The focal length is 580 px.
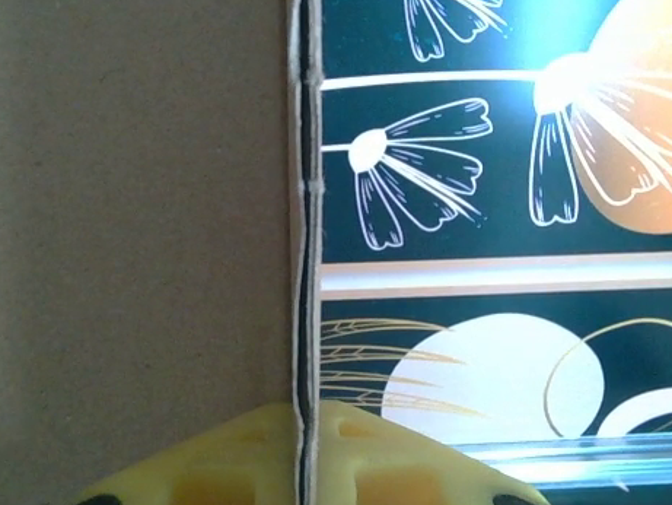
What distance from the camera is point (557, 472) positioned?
2.288ft

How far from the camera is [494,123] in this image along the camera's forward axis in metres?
0.503

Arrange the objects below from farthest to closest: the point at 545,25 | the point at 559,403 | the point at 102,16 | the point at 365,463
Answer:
the point at 559,403
the point at 545,25
the point at 102,16
the point at 365,463

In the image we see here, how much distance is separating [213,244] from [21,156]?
43 mm

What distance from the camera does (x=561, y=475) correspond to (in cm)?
69.6

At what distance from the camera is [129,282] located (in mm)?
114

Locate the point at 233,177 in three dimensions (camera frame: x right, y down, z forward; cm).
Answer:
(-2.0, -1.5, 11.0)

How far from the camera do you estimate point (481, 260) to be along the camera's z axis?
0.575 m

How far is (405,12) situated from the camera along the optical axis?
0.448 metres

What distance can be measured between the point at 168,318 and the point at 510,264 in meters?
0.508

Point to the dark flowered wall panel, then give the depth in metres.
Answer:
(524, 156), 0.522 metres

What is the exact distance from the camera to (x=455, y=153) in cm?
51.5

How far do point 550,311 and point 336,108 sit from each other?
1.026 feet

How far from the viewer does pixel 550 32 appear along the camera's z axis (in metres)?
0.466

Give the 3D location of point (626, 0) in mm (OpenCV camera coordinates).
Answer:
(228, -198, 458)

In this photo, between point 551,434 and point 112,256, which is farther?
point 551,434

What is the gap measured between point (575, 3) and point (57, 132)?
1.502ft

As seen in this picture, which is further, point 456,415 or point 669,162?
point 456,415
